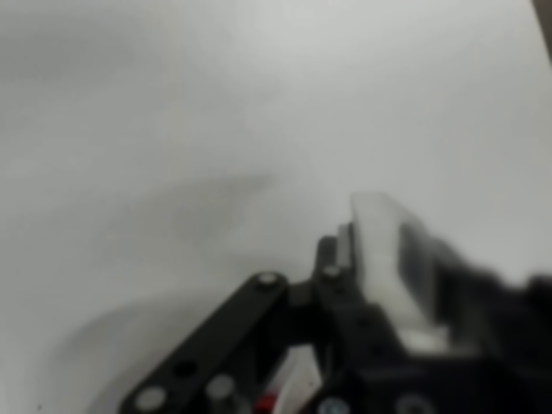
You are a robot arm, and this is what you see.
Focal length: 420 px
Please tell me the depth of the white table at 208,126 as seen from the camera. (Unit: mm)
236
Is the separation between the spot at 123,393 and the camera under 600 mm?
yes
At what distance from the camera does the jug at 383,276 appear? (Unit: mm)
144
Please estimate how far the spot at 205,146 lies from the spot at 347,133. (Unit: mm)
85
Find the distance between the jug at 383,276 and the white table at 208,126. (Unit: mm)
137
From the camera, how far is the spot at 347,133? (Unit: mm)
255
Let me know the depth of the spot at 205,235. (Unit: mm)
244
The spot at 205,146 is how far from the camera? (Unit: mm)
237
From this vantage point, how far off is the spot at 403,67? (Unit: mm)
257
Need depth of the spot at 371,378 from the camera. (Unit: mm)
78
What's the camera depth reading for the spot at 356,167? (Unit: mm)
259
